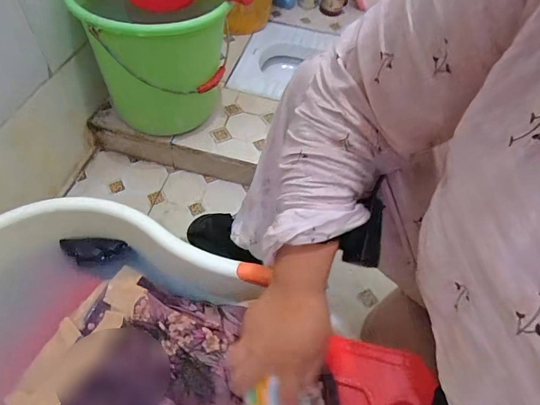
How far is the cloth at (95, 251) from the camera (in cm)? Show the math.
Opposite edges: (61, 249), (130, 249)
Physical size ≈ 12.0 cm
Size in the image = 130 − 61 = 69 px
Focal length ≈ 350 px
Distance = focal length × physical size / size in the image = 350 × 12.0 / 69 = 60.9 cm
